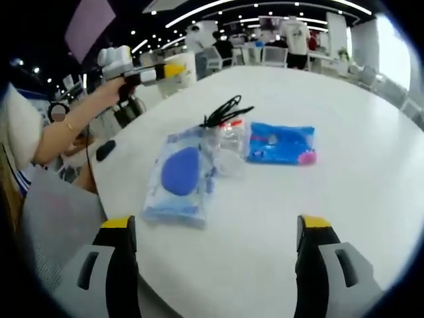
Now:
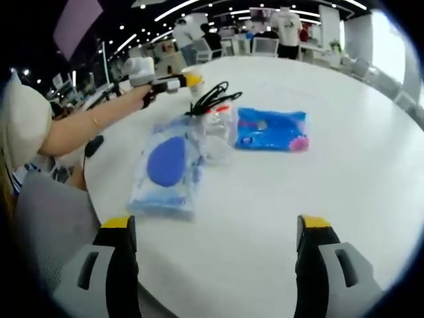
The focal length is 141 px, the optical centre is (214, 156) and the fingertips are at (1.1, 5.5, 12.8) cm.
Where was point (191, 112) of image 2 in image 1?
[205, 124]
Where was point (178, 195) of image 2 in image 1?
[191, 204]
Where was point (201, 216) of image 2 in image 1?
[213, 225]
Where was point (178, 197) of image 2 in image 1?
[191, 206]
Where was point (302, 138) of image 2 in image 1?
[311, 152]
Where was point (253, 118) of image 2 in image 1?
[264, 133]
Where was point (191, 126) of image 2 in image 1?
[204, 138]
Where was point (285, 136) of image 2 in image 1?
[295, 150]
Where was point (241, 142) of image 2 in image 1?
[253, 155]
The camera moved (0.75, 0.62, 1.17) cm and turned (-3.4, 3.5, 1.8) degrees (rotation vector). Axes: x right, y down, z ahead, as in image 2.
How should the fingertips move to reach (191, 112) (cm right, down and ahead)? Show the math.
Same point in image 1: (205, 124)
Lens distortion: small
Without the rotation = (205, 124) rotated by (3.4, -3.5, -1.8) degrees = (195, 115)
Disparity in x = 195 - 191 = 4 px, too small to triangulate
Depth by eye ~ 28.3 cm
Right of the camera ~ -4.8 cm
Down from the camera ~ -9.1 cm
From the fingertips = (right, down, depth) - fingertips = (-4.8, -9.1, 28.3) - (1.1, 5.5, 12.8) = (-5.9, -14.6, 15.5) cm
Between the fingers? no
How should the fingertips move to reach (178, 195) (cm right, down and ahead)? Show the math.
Same point in image 1: (191, 204)
Lens distortion: small
Without the rotation = (191, 204) rotated by (3.4, -3.5, -1.8) degrees = (184, 196)
Disparity in x = 184 - 178 = 6 px, too small to triangulate
Depth by eye ~ 18.6 cm
Right of the camera ~ -5.1 cm
Down from the camera ~ 5.5 cm
From the fingertips = (right, down, depth) - fingertips = (-5.1, 5.5, 18.6) - (1.1, 5.5, 12.8) = (-6.2, 0.0, 5.8) cm
Between the fingers? no
